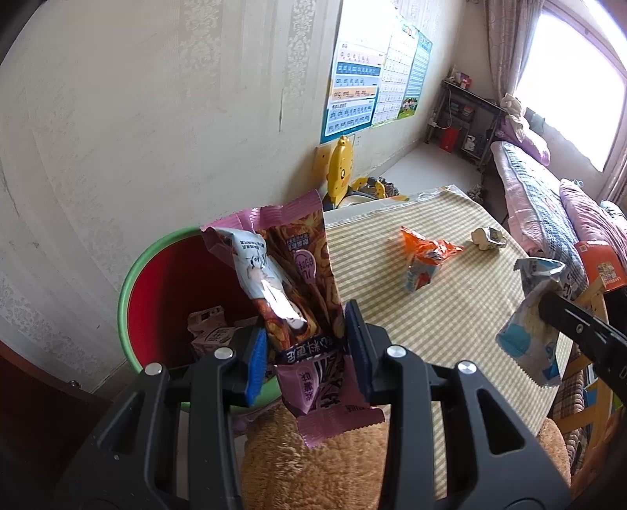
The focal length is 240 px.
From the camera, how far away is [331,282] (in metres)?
0.115

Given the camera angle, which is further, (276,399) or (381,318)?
(381,318)

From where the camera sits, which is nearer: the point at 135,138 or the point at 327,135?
the point at 135,138

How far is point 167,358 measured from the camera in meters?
0.285

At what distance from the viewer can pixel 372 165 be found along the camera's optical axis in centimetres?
125.7

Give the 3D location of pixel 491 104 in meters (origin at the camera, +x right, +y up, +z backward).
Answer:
(1.734, 1.372, -1.524)

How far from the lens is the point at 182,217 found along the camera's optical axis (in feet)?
1.510

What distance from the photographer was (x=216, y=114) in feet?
1.278

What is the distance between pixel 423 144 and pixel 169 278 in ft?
8.009

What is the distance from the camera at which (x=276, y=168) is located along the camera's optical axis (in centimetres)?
63.7

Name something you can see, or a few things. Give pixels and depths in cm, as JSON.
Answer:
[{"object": "green-checked cloth", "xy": [463, 314], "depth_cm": 29.8}, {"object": "pink snack bag", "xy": [302, 290], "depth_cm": 11.7}, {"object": "bin", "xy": [165, 282], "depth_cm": 30.3}]

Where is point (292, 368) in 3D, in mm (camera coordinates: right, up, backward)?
(-9, -55, -99)

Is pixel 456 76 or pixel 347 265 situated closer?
pixel 347 265

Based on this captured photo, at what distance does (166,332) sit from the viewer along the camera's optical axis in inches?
12.13

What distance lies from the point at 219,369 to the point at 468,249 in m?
0.474

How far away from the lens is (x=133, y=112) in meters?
0.252

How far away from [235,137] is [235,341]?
0.482 m

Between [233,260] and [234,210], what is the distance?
0.518 m
